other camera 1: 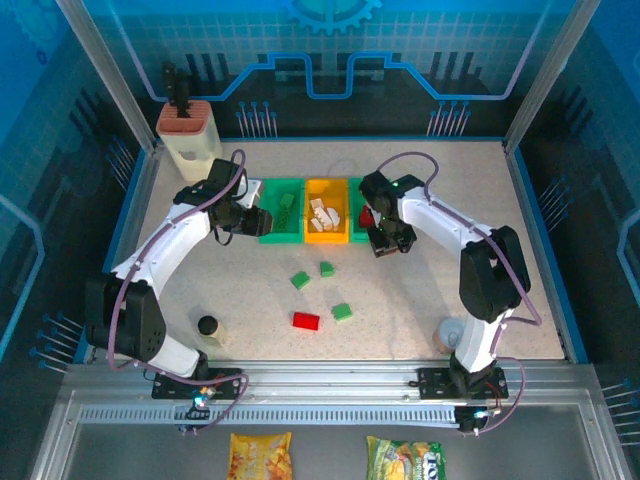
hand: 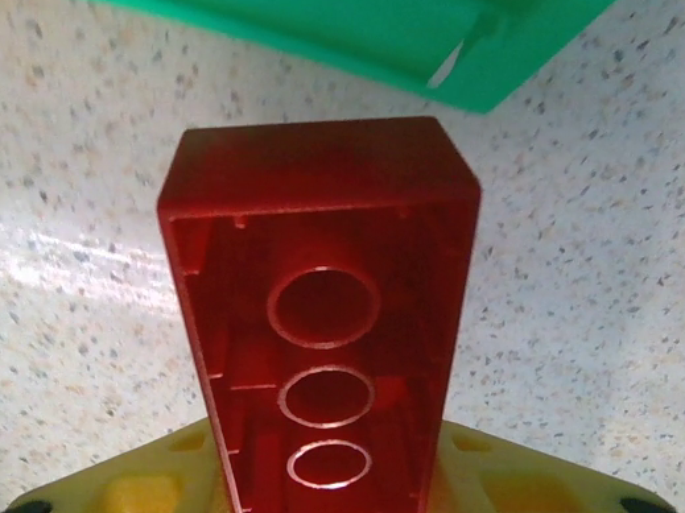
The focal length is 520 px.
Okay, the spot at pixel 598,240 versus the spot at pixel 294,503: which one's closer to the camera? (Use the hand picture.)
The spot at pixel 294,503
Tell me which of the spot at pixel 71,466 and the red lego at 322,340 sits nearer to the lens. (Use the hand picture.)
The red lego at 322,340
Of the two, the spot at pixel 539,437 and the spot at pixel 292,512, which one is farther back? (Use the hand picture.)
The spot at pixel 539,437
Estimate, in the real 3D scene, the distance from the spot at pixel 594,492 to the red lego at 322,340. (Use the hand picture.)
39 mm
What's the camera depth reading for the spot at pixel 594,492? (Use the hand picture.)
65 mm
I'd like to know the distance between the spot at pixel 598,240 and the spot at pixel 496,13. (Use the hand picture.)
102 mm
